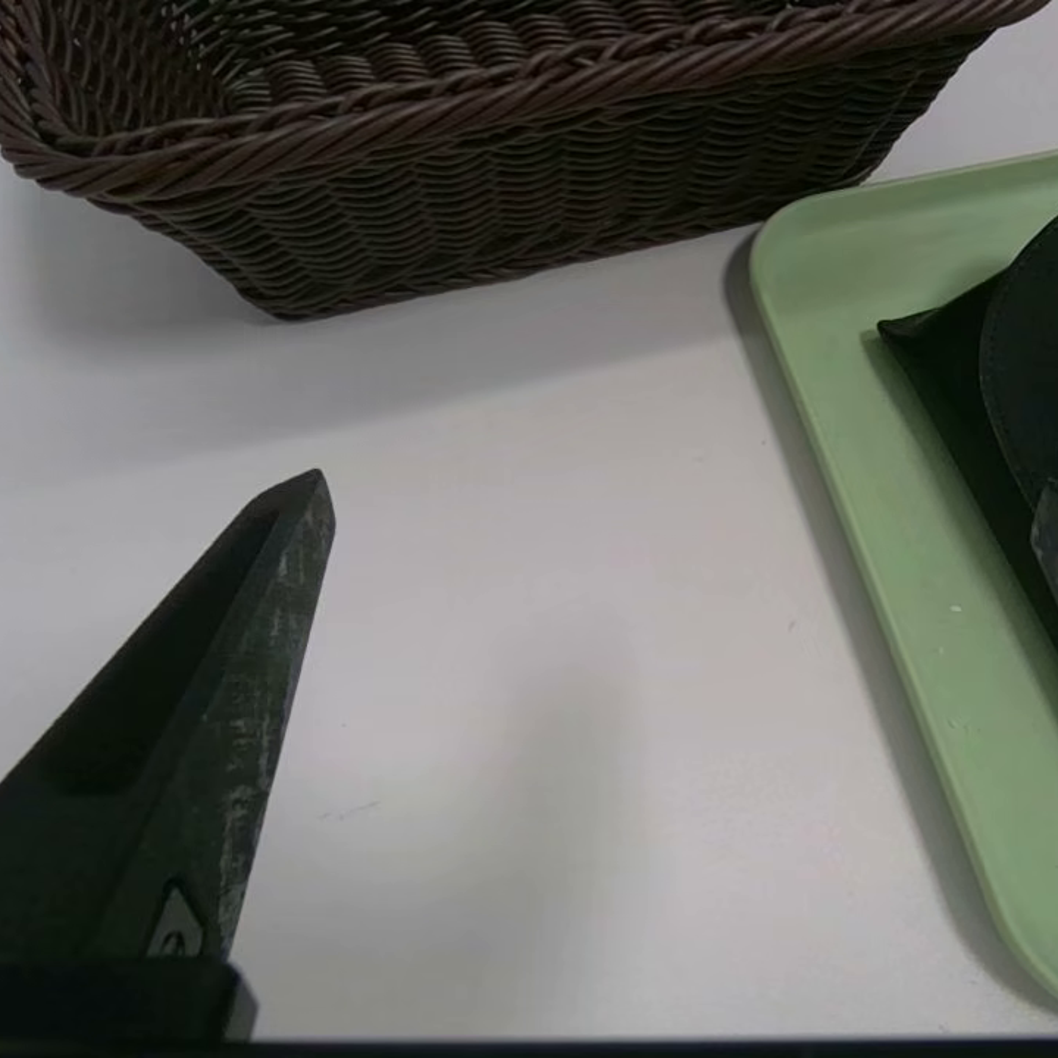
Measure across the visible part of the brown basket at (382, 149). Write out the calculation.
Physical size ≈ 26.4 cm
Opposite edges: (8, 159), (880, 159)
Size in the image = 880 - 8 = 872 px
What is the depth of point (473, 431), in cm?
30.7
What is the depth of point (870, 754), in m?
0.250
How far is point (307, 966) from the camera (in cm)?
23.2
